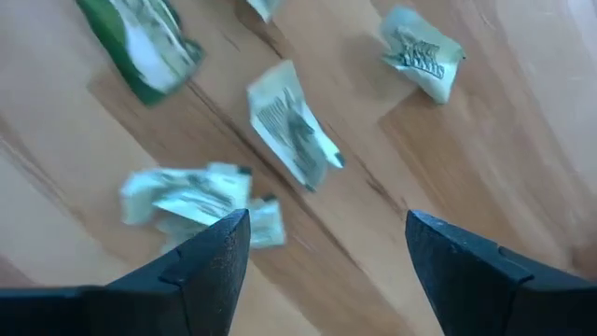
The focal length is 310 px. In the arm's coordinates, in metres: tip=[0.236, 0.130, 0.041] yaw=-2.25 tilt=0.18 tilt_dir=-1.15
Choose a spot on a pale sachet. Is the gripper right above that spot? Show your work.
Pale sachet: at (425, 55)
Where the gripper would land: (315, 186)
Gap right in the image ≈ 0.050 m
Gap up in the image ≈ 0.065 m
Image right, in the arm's axes = (cos(yaw), sin(yaw)) = (cos(-2.25), sin(-2.25)) = (-0.628, -0.778)
Image up, in the arm's axes = (-sin(yaw), cos(yaw)) = (0.778, -0.628)
Move = gap right * image right + gap up * image up = 0.050 * (-0.628, -0.778) + 0.065 * (0.778, -0.628) = (0.019, -0.080) m
Goal = tip + move = (0.236, 0.130) + (0.019, -0.080) = (0.255, 0.050) m
Length of the move = sqrt(0.019^2 + (-0.080)^2) = 0.082 m
Lined up (within 0.02 m)? 0.082 >= 0.02, so no
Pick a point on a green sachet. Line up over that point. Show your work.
Green sachet: at (135, 24)
Where the gripper would land: (315, 186)
Gap right in the image ≈ -0.082 m
Gap up in the image ≈ 0.076 m
Image right, in the arm's axes = (cos(yaw), sin(yaw)) = (cos(-2.25), sin(-2.25)) = (-0.628, -0.778)
Image up, in the arm's axes = (-sin(yaw), cos(yaw)) = (0.778, -0.628)
Move = gap right * image right + gap up * image up = -0.082 * (-0.628, -0.778) + 0.076 * (0.778, -0.628) = (0.111, 0.016) m
Goal = tip + move = (0.236, 0.130) + (0.111, 0.016) = (0.347, 0.146) m
Length of the move = sqrt(0.111^2 + 0.016^2) = 0.112 m
Lined up before the move (within 0.02 m)? 0.112 >= 0.02, so no
